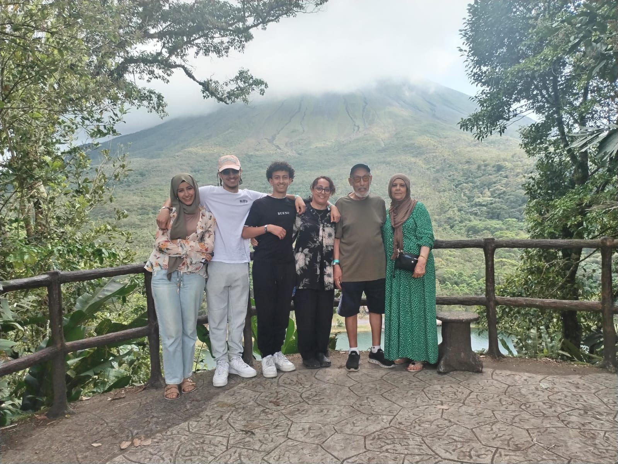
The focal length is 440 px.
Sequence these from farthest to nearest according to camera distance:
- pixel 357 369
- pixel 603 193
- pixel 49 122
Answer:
pixel 603 193 → pixel 49 122 → pixel 357 369

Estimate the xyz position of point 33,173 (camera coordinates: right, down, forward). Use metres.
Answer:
(-2.35, -0.50, 3.75)

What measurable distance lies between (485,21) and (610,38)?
5.86 meters

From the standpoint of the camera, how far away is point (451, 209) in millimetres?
43250

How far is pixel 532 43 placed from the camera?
8.18m

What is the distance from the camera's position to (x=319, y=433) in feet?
7.93

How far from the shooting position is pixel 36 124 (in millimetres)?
4188

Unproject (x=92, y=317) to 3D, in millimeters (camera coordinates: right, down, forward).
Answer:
(-1799, 713, 3660)

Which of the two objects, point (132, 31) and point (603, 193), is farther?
point (132, 31)

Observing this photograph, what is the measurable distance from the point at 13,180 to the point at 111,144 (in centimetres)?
254

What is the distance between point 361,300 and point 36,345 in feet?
11.9

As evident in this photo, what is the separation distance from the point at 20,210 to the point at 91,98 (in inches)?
54.1

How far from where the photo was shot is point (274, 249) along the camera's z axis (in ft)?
10.3

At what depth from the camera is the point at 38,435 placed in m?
2.60

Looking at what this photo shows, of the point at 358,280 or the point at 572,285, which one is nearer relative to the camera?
the point at 358,280

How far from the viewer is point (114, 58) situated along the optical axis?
25.5ft

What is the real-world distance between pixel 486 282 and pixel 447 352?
0.75 m

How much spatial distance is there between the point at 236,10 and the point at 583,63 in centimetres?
925

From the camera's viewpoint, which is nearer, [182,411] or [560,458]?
[560,458]

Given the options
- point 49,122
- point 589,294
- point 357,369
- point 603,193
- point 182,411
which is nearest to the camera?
point 182,411

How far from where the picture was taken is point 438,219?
1623 inches

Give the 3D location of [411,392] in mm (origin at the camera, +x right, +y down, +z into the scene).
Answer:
(679, 1064, 2912)

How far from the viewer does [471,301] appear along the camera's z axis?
3.66 meters
